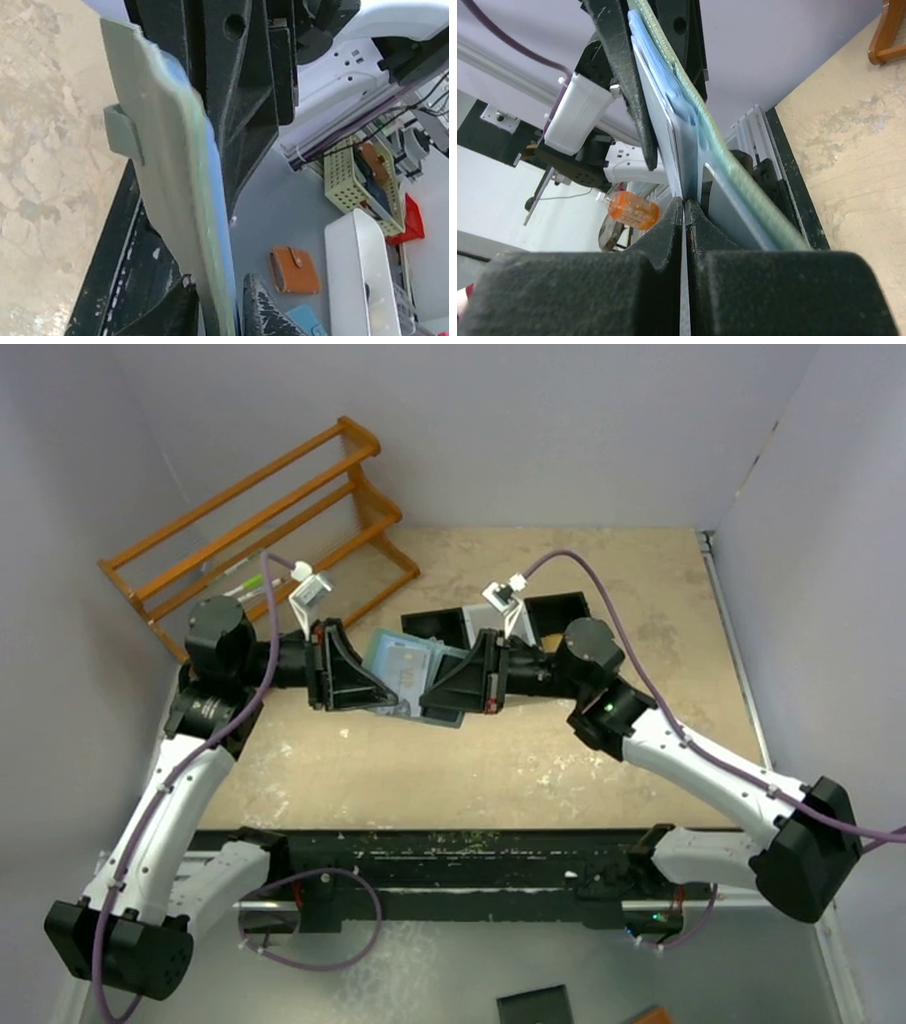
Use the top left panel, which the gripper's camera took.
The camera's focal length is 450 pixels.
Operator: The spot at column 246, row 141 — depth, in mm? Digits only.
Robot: 212
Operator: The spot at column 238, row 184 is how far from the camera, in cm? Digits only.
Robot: 19.5
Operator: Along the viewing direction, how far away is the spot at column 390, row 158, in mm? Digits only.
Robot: 1207
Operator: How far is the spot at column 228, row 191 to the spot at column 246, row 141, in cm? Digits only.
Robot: 4.0
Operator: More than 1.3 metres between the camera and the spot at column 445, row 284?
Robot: yes
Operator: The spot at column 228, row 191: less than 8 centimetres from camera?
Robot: no
